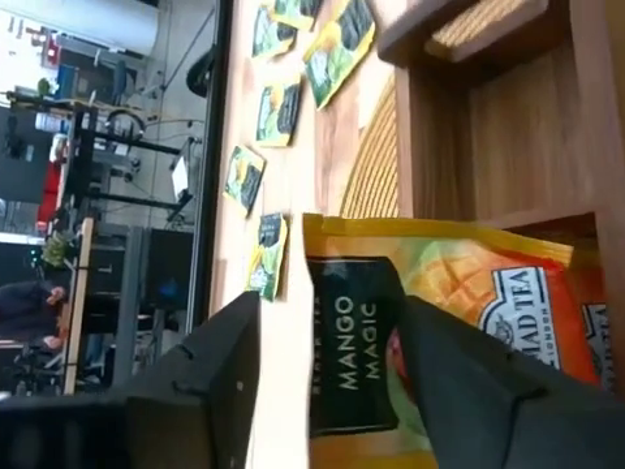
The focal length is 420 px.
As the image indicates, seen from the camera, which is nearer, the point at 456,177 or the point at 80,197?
the point at 456,177

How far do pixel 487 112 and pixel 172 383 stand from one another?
178 mm

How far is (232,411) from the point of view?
0.075m

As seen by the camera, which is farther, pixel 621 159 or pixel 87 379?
pixel 87 379

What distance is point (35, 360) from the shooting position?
3.238 m

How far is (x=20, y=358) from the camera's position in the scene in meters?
3.311

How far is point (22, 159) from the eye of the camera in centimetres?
289.0

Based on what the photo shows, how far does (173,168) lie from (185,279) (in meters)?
1.487

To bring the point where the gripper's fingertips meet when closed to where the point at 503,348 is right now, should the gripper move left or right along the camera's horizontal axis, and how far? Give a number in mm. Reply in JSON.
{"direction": "right", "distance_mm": 28}

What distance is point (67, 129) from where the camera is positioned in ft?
9.677

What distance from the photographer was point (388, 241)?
0.119m

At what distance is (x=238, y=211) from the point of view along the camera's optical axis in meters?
0.448

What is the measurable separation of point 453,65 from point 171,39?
222.73 inches

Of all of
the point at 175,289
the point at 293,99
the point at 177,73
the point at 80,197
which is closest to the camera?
the point at 293,99

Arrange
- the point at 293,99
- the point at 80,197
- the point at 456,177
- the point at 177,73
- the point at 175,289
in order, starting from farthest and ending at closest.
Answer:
the point at 177,73 → the point at 80,197 → the point at 175,289 → the point at 293,99 → the point at 456,177

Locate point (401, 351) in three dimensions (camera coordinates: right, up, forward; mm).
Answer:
(22, -29, 106)

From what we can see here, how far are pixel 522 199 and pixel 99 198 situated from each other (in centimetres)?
355.8

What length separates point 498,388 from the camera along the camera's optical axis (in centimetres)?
6.5

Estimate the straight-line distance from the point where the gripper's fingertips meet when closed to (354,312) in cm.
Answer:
0.5

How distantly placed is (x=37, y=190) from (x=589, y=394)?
348.9cm

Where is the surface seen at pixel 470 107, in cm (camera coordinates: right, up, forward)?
(7.2, 5.8, 19.5)

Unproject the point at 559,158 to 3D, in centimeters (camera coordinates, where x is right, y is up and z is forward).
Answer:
(9.4, 2.9, 16.3)

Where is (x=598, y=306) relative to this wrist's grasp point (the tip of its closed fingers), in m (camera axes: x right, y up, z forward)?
(0.071, 0.001, 0.006)

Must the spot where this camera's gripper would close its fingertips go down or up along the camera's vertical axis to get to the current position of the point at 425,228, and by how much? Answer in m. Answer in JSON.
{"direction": "up", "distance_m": 0.022}

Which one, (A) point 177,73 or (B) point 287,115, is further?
(A) point 177,73

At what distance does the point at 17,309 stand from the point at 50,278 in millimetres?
308

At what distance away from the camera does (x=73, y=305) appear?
2678 millimetres
